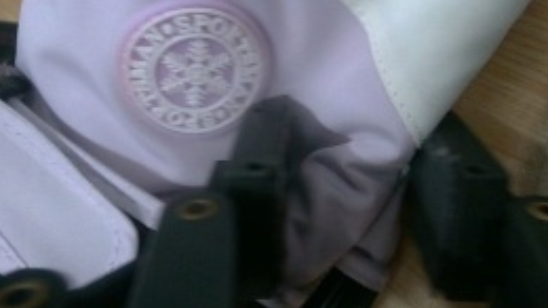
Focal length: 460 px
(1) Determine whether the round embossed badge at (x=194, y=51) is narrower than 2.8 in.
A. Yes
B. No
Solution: A.
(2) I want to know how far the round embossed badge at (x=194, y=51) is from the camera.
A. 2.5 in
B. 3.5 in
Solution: B.
